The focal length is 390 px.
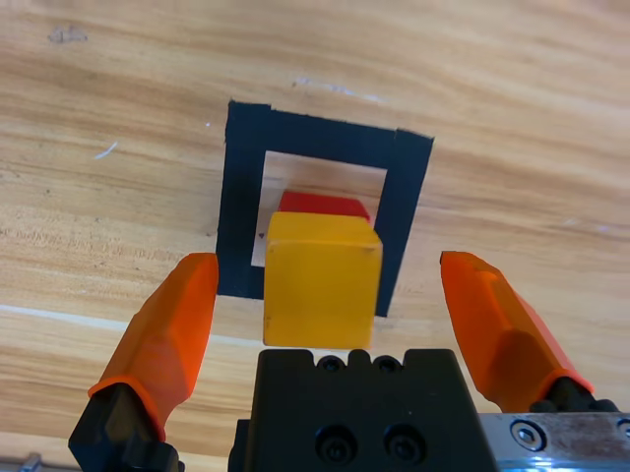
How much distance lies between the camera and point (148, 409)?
0.09 meters

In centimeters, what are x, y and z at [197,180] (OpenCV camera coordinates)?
(-6.0, -3.3, 19.7)

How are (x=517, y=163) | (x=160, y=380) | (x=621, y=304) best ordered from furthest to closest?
(x=621, y=304) → (x=517, y=163) → (x=160, y=380)

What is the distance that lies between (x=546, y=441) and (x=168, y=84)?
0.20 m

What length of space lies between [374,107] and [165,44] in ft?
0.34

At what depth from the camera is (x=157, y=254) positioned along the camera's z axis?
8.22 inches

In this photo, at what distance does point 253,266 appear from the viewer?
0.697ft

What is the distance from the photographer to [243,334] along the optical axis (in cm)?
22.6

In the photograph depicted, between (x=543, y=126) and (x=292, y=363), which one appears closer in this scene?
(x=292, y=363)

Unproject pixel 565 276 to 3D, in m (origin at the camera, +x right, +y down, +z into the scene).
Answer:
(0.144, 0.019, 0.219)

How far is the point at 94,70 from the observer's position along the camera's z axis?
0.591ft

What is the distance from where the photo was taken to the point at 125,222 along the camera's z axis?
203mm

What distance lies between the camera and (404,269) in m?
0.21

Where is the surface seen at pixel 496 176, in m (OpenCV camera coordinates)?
(0.095, -0.035, 0.200)

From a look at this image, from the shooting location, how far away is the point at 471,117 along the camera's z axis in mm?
191

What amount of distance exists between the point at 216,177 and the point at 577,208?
193 millimetres

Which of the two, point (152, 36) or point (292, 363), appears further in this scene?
point (152, 36)

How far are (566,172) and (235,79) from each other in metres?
0.17

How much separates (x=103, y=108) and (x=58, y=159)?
36 millimetres

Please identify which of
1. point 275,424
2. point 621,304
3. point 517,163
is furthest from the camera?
point 621,304

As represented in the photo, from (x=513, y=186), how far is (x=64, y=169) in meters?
0.23

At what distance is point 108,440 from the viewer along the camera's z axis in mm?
73

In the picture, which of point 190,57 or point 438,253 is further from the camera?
point 438,253
